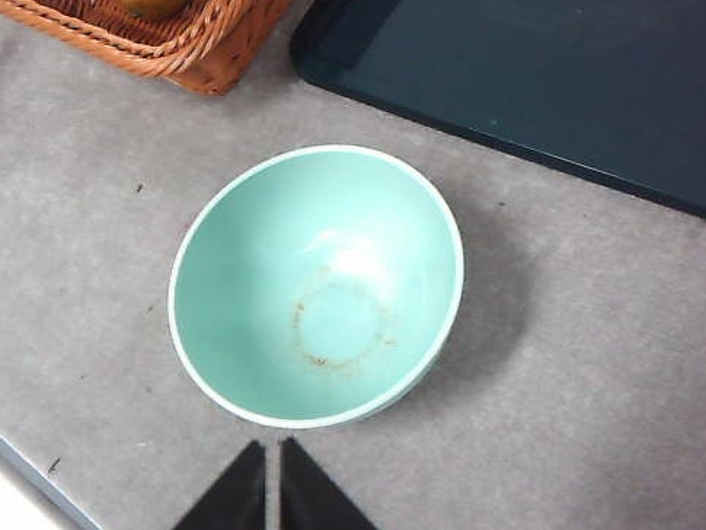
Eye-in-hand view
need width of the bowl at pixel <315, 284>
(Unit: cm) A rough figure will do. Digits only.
12

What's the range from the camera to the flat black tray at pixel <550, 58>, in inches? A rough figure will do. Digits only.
12

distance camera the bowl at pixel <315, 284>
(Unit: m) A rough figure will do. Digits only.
0.32

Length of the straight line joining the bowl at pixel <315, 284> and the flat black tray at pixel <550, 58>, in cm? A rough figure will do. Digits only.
16

